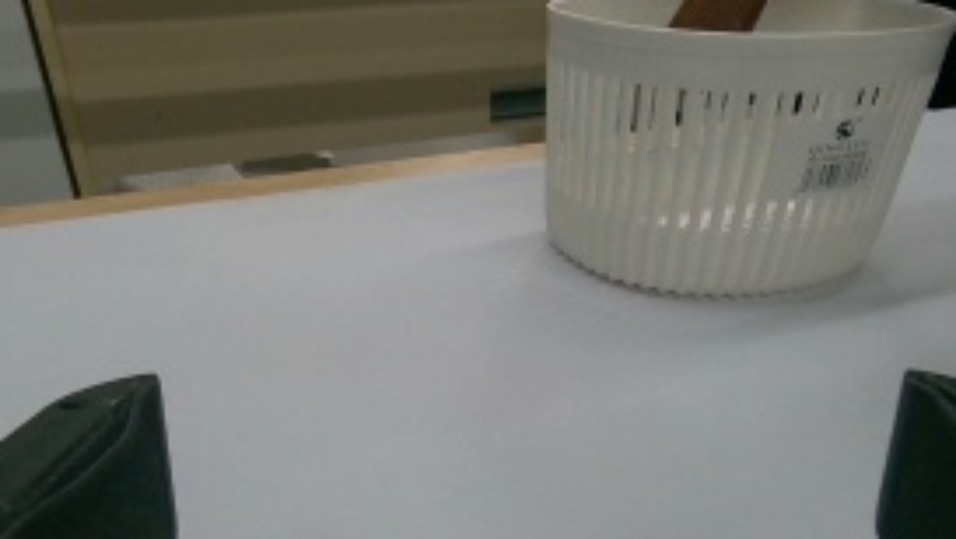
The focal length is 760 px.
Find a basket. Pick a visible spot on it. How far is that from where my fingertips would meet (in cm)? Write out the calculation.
Where the fingertips would meet: at (507, 407), depth ≈ 11.4 cm
Basket: at (726, 138), depth ≈ 26.9 cm
Ahead = object depth - fingertip depth = 26.9 - 11.4 = 15.5 cm
Right of the fingertips ≈ 9.1 cm
Down from the fingertips ≈ -8.5 cm
Distance = √(ahead² + right² + down²) = √(15.5² + 9.1² + (-8.5)²) = 19.9 cm
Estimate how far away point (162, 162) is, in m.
1.370
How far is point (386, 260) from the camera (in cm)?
34.2
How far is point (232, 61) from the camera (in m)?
1.325
